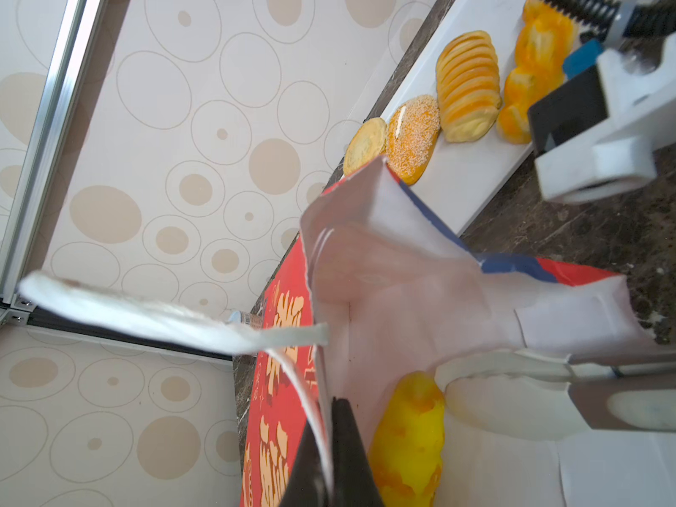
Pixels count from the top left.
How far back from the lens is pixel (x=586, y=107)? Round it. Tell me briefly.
0.12 m from the camera.
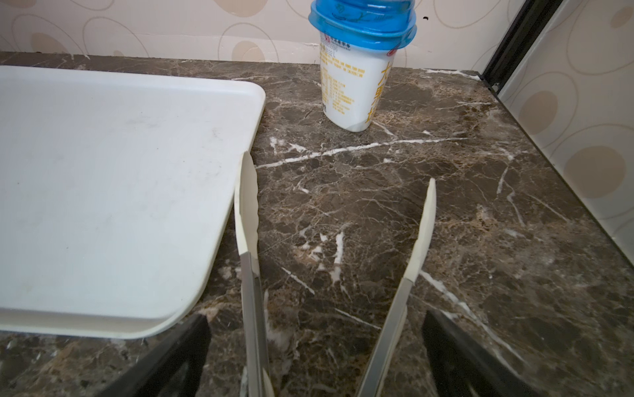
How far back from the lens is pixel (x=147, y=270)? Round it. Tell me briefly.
0.16 m from the camera.
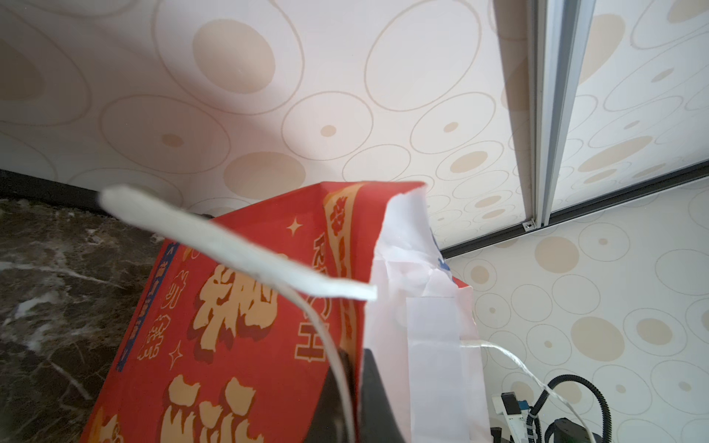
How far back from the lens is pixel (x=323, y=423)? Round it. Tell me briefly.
0.06 m from the camera.
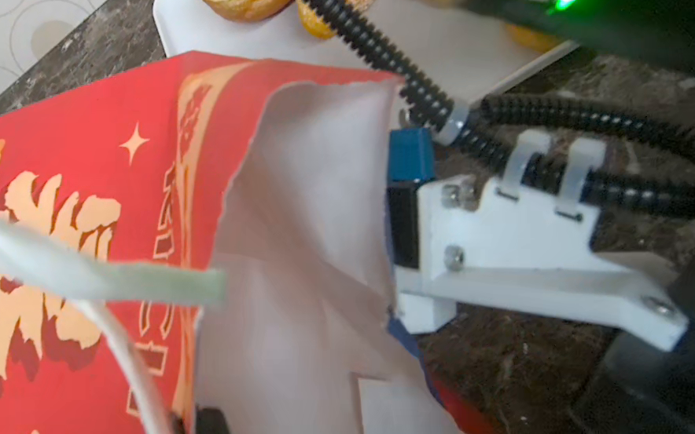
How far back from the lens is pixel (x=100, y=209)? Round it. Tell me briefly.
0.13 m from the camera.
